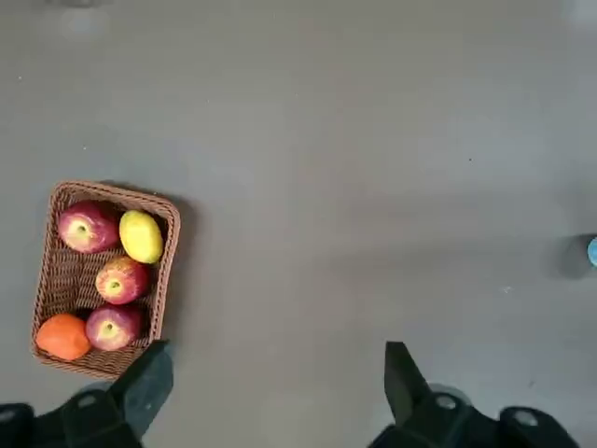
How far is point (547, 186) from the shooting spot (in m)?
0.586

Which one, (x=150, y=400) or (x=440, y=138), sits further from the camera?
(x=440, y=138)

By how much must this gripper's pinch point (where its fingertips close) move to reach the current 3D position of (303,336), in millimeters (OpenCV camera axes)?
(14, 133, 462)

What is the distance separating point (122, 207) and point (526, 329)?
2.305ft

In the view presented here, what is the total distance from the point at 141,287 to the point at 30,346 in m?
0.263

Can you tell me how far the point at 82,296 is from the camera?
0.600 meters

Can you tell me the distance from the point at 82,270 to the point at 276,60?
1.528 ft

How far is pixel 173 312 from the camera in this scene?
61.4cm

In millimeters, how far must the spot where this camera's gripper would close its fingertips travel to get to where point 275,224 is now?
446

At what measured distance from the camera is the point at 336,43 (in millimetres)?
565

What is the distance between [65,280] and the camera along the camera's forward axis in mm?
578

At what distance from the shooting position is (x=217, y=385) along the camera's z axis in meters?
0.628

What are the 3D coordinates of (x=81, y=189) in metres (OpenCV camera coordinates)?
(-0.330, -0.059, 0.542)

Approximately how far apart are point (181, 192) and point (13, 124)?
0.958 feet

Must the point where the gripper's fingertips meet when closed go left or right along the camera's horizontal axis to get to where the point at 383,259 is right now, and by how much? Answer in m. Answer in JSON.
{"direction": "right", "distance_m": 0.147}

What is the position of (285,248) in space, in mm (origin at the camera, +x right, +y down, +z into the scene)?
(-24, 32, 601)

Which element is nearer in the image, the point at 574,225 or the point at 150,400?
the point at 150,400

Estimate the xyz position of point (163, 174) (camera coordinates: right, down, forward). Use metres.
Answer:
(-0.222, -0.090, 0.588)

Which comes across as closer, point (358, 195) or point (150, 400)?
point (150, 400)

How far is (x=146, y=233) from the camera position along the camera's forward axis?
534 millimetres

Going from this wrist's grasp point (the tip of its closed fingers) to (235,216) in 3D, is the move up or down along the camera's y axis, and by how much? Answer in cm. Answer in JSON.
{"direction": "up", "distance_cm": 7.2}

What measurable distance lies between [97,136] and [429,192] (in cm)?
54.7

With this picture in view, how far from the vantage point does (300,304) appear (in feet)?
2.007

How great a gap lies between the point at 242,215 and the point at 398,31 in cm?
38.2

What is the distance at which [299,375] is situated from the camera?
626 mm
